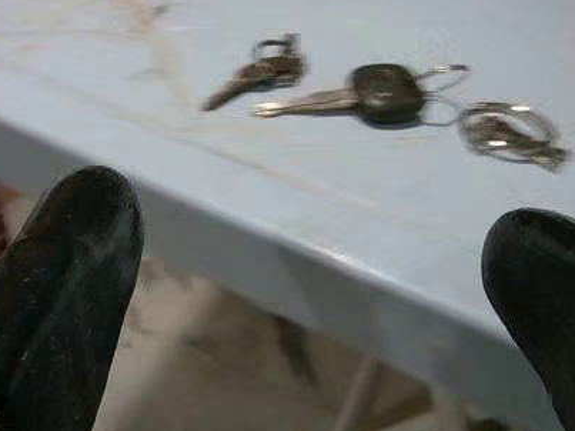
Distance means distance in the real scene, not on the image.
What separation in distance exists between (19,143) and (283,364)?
2.521ft

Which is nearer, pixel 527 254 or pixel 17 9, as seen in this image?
pixel 527 254

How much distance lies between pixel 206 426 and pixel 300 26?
2.316ft

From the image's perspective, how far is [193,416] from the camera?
87.6 centimetres

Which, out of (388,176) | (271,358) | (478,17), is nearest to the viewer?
(388,176)

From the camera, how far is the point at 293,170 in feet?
0.73

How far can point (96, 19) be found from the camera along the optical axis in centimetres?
30.0

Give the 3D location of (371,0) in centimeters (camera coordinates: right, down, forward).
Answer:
(5.2, -13.3, 35.2)

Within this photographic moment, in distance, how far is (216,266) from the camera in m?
0.22

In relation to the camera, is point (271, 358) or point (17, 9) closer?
point (17, 9)

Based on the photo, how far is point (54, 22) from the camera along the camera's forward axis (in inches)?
11.61

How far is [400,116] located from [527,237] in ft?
0.54

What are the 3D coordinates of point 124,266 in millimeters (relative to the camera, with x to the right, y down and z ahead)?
(-26, 8, 93)

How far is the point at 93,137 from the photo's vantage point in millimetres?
227

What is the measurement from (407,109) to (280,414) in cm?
72.9

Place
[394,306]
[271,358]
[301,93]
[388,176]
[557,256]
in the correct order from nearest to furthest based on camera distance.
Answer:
[557,256] → [394,306] → [388,176] → [301,93] → [271,358]

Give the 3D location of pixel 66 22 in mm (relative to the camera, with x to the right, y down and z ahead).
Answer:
(-115, -101, 295)

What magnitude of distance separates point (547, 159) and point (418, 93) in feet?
0.20

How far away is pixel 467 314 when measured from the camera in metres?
0.18

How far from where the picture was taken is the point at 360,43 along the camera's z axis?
0.999ft

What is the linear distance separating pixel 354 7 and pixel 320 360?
2.334 feet

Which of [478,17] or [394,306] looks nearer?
[394,306]

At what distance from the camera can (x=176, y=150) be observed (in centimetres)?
22.5
